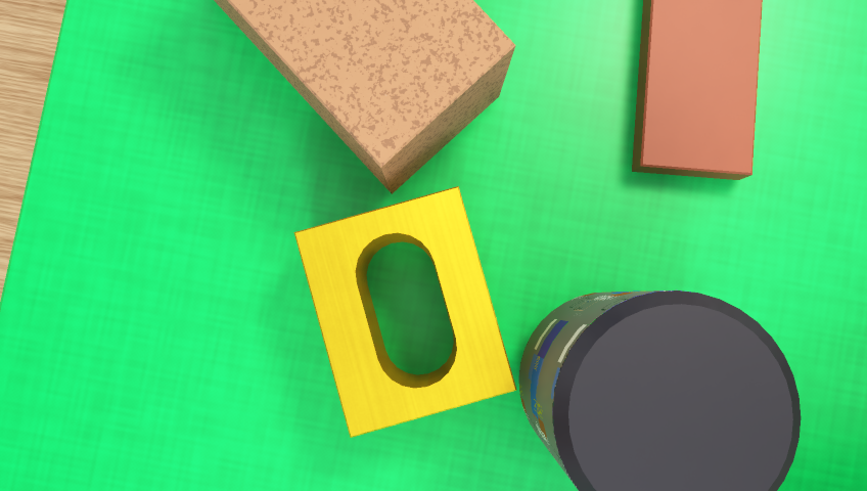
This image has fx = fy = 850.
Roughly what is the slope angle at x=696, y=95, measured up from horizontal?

Roughly 0 deg.

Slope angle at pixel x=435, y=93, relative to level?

Roughly 0 deg.

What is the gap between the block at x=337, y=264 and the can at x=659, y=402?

Roughly 5mm.

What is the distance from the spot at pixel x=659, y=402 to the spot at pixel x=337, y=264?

Roughly 124mm.

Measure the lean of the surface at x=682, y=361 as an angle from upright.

Roughly 90 deg.

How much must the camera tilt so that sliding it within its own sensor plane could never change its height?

Roughly 3 deg.

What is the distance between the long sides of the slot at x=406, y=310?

Roughly 29mm.

